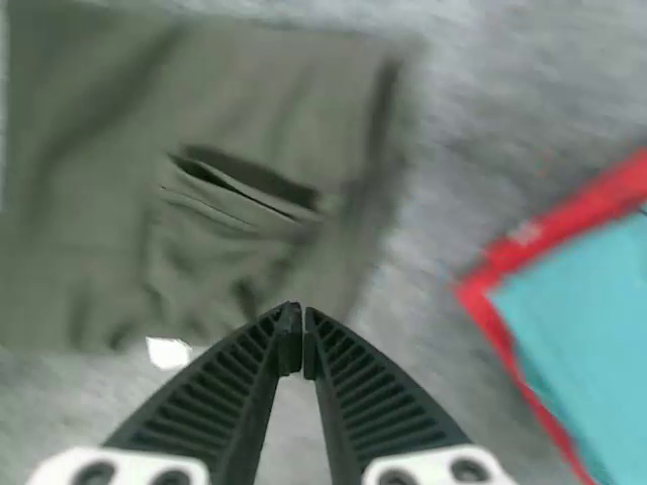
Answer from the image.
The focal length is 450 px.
**What distance is the red shirt at 526,244 from the camera at (centimetres)?**
20.5cm.

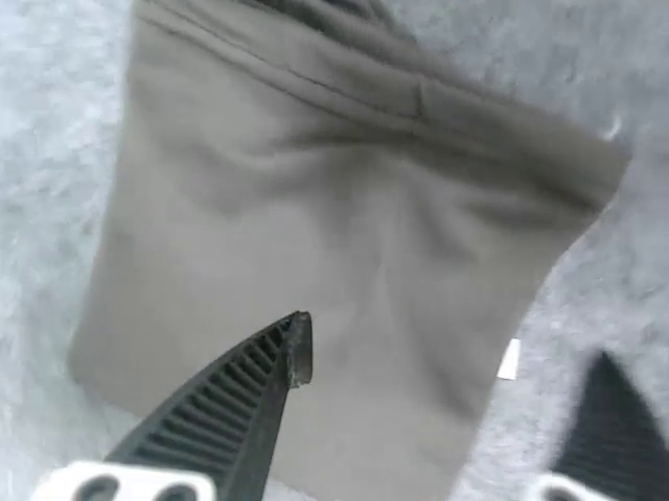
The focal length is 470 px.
**What distance is the small white tag at 508,357 from the camera at (centimetres)?**
18.3cm.

